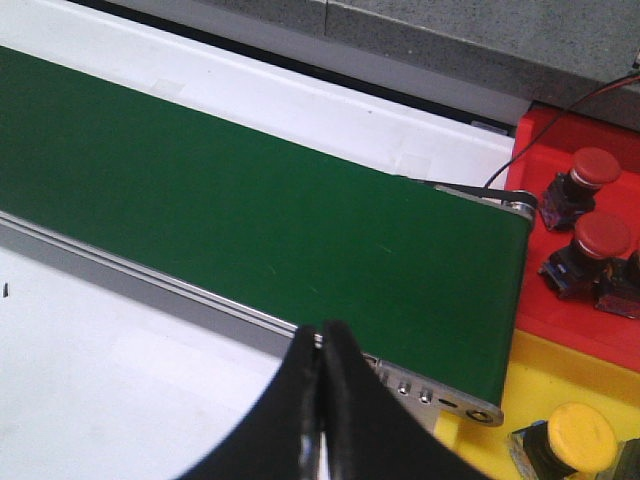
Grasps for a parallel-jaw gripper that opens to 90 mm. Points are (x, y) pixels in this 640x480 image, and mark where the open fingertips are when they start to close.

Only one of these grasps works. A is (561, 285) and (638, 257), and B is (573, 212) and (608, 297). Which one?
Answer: B

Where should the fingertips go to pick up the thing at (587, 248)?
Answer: [[573, 210], [596, 300]]

